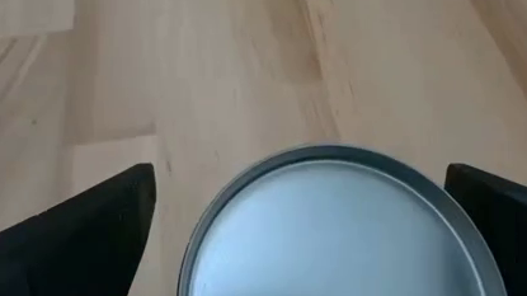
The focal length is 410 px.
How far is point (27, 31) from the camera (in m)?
0.243
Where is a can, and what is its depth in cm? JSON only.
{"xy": [337, 249], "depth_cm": 9.0}
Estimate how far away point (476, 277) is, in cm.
8.8
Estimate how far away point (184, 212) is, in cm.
19.3
